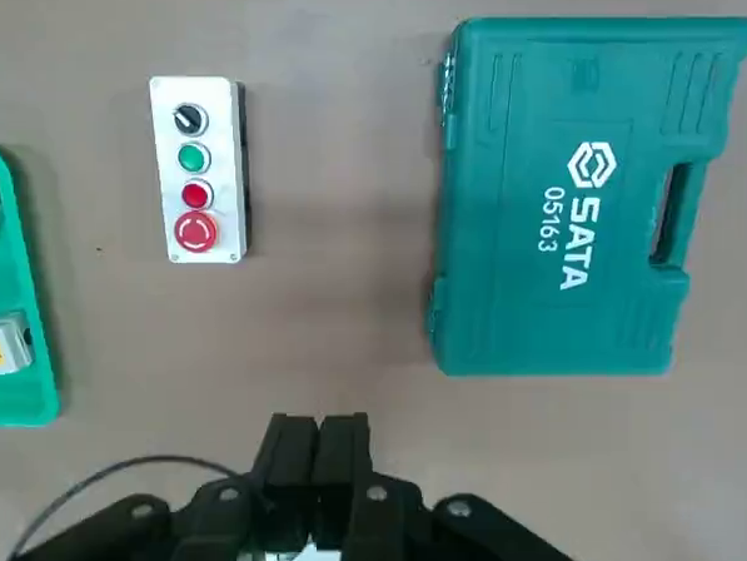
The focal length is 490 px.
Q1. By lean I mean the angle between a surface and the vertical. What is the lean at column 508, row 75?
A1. 88°

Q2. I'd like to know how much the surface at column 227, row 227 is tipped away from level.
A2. 8°

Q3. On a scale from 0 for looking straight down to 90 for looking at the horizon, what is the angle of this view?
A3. 19°

